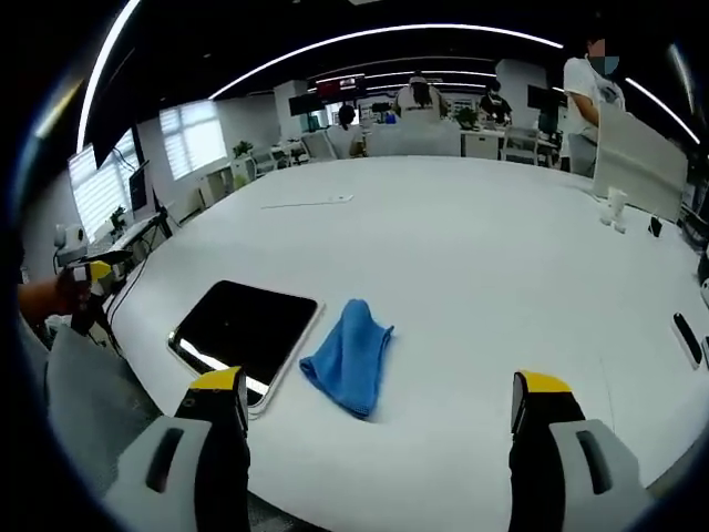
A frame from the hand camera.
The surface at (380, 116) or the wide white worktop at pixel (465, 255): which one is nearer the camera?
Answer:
the wide white worktop at pixel (465, 255)
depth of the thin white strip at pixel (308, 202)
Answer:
25.1 inches
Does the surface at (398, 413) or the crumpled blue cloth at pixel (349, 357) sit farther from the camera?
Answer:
the crumpled blue cloth at pixel (349, 357)
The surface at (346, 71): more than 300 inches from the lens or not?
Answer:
no
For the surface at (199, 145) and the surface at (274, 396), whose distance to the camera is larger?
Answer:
the surface at (199, 145)
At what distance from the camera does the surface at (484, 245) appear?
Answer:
13.8 inches
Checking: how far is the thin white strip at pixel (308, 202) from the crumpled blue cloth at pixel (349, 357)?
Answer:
21.1 inches
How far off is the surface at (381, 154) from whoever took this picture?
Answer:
49.5 inches
